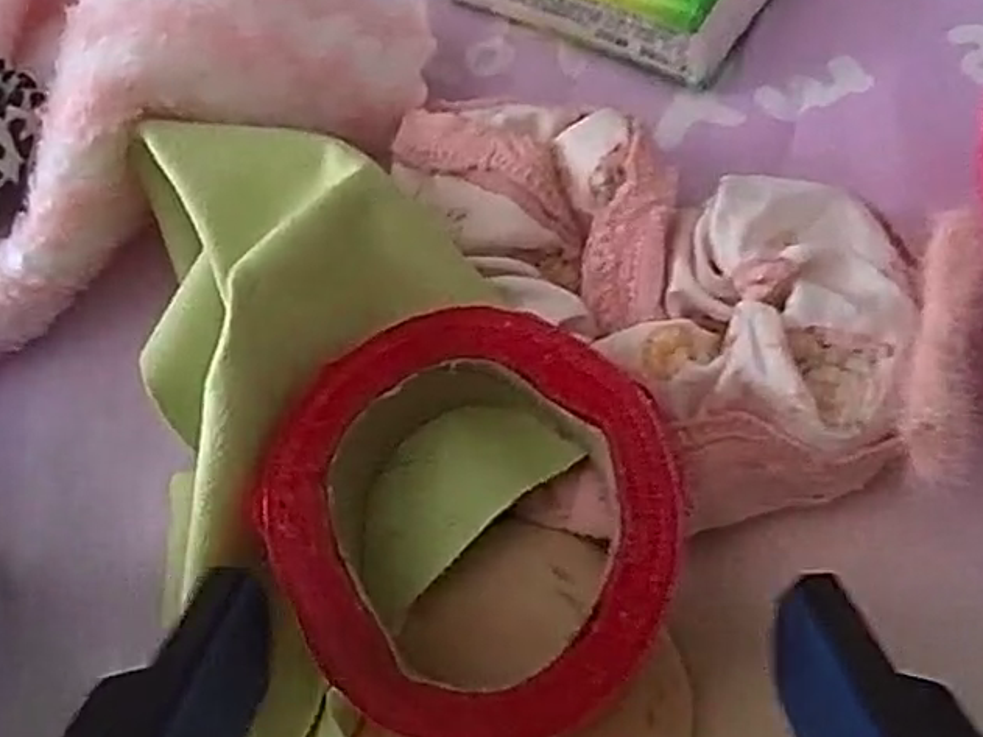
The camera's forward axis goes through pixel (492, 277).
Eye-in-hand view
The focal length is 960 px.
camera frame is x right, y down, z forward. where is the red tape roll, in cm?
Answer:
(0.6, 0.5, 12.3)
